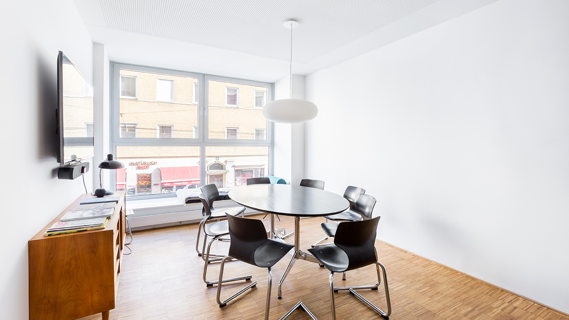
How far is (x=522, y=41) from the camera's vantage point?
8.25ft

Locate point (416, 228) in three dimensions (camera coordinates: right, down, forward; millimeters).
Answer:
(1743, 901, 3488)

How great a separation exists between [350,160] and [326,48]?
183cm

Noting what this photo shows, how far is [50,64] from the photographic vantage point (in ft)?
7.14

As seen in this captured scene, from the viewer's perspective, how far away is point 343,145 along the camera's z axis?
4660 mm

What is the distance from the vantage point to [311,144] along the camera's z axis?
5.52 metres

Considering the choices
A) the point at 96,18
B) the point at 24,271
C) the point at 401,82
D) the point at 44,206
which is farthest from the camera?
the point at 401,82

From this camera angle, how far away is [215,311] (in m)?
2.25

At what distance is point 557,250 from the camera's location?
7.68ft

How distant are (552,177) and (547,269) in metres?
0.83

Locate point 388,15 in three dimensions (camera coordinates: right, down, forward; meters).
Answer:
(1.11, -1.53, 2.81)

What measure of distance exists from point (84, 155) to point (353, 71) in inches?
154

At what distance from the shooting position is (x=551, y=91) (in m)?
2.35

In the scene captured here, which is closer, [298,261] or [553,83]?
[553,83]

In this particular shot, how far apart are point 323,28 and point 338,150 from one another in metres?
2.19

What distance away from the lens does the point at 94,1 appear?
2.68 m

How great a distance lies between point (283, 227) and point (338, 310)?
90.9 inches

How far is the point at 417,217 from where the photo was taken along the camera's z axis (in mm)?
3479

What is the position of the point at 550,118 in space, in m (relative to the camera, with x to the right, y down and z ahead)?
(2.37, -0.37, 2.37)

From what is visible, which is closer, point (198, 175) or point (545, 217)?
point (545, 217)

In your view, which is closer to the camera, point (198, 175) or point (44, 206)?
point (44, 206)

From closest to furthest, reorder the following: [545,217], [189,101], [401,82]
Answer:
[545,217]
[401,82]
[189,101]

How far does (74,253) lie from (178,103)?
12.6 ft
